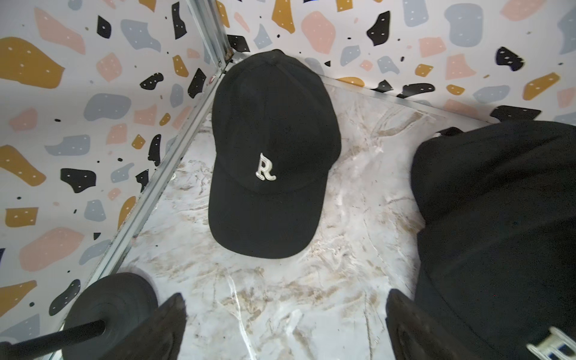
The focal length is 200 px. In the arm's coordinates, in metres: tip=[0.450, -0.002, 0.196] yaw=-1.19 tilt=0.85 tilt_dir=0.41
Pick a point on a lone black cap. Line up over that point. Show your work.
Lone black cap: pixel (268, 156)
Spot straight below the gripper: (290, 282)
Gap right in the picture: about -0.022 m
Gap up in the picture: about 0.131 m
Picture right, in the arm's axes = (cos(yaw), sin(yaw)) = (cos(-1.19), sin(-1.19)) = (0.372, -0.928)
Picture up, in the arm's axes = (-sin(yaw), cos(yaw)) = (0.928, 0.372)
Move = gap right * picture right + gap up * picture up = -0.022 * (0.372, -0.928) + 0.131 * (0.928, 0.372) = (0.113, 0.069) m
Goal = tip + move = (0.450, -0.002) + (0.113, 0.069) = (0.563, 0.067) m
Distance to move = sqrt(0.113^2 + 0.069^2) = 0.132 m
Already lined up (within 0.02 m)? 0.132 >= 0.02, so no
